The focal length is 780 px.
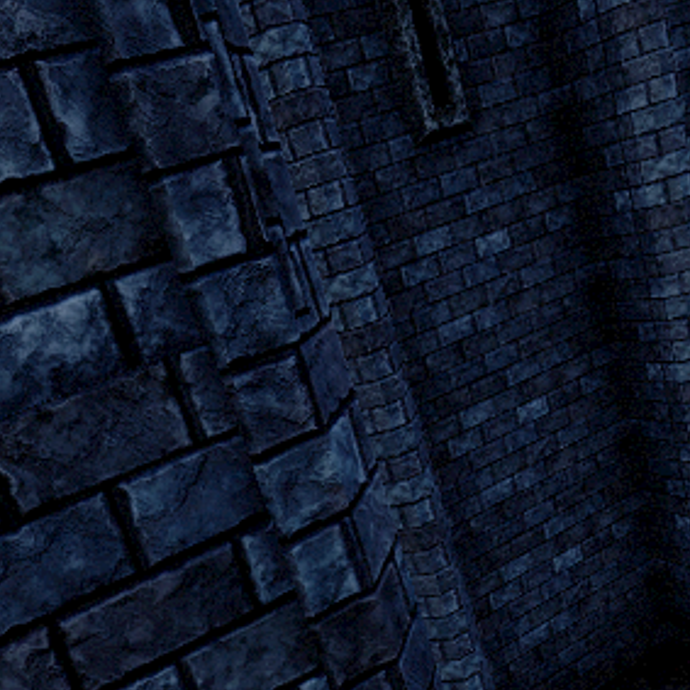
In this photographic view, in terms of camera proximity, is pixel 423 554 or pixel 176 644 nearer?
pixel 176 644

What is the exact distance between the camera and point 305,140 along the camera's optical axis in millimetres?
5061

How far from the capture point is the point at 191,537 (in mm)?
1473

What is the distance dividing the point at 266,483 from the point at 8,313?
1.89 ft

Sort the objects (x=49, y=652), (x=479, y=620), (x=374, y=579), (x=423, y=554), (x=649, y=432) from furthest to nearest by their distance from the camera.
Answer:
(x=649, y=432) > (x=479, y=620) > (x=423, y=554) > (x=374, y=579) > (x=49, y=652)

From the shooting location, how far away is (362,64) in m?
6.18

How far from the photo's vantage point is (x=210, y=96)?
148 cm

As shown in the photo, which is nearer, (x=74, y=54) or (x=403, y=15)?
(x=74, y=54)

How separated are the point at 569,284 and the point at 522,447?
1492 mm

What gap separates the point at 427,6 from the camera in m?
6.32

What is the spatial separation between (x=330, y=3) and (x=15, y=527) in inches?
216

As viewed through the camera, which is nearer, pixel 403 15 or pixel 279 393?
pixel 279 393

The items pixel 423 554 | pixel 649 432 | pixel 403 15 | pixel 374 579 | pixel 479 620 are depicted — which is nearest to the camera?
pixel 374 579

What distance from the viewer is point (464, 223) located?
663 centimetres

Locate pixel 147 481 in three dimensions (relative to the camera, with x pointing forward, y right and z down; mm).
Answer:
(1434, -378, 264)

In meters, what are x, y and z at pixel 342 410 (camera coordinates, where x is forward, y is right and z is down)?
(1.71, -0.01, 0.15)

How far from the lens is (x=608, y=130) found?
22.2ft

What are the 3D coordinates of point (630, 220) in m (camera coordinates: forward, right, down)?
(6.83, 2.32, -0.96)

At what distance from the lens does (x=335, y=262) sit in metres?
5.20

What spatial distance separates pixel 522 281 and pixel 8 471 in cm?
603

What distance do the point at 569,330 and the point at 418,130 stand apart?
2248mm

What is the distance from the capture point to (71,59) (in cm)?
139

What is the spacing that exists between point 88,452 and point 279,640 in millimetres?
566
